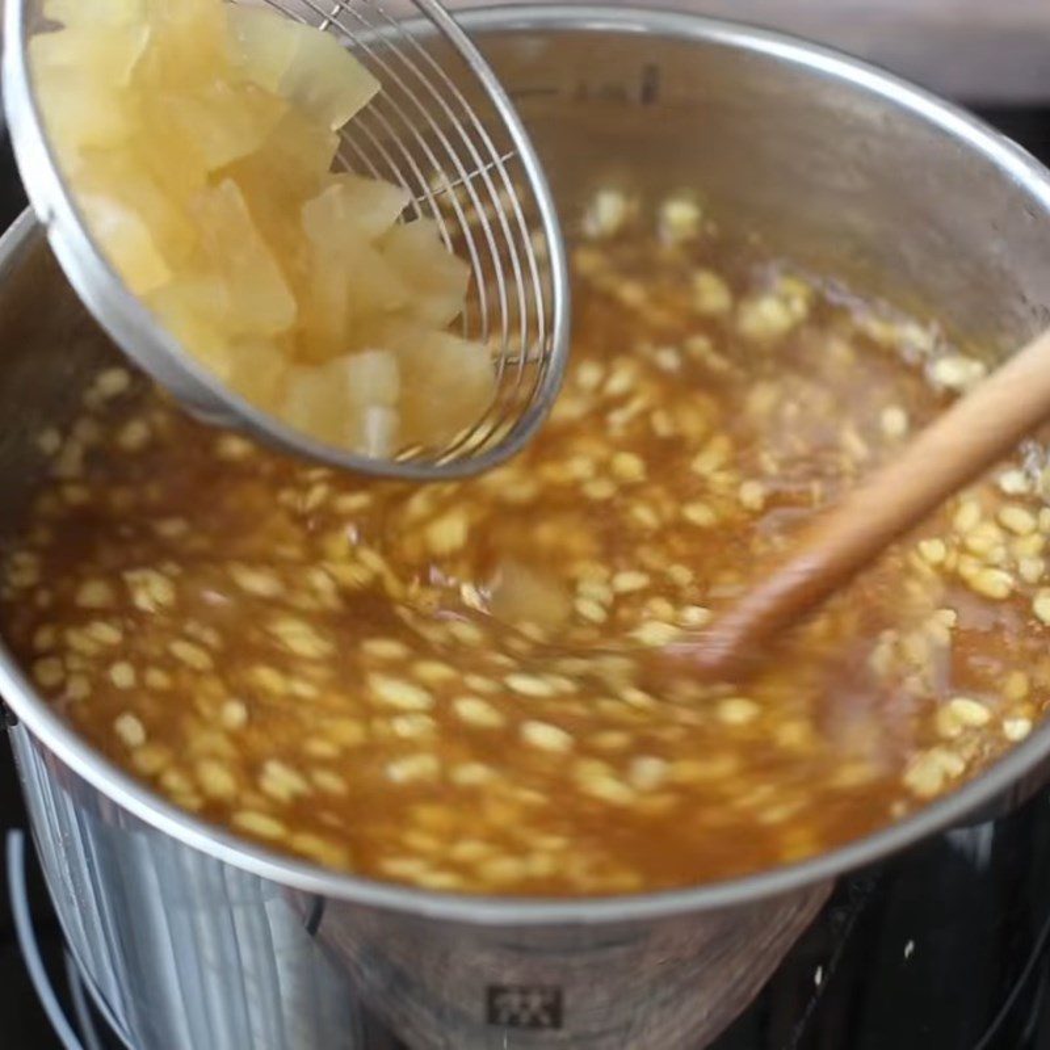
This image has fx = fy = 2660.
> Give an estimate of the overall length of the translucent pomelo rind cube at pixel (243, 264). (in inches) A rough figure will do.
Roughly 1 inch
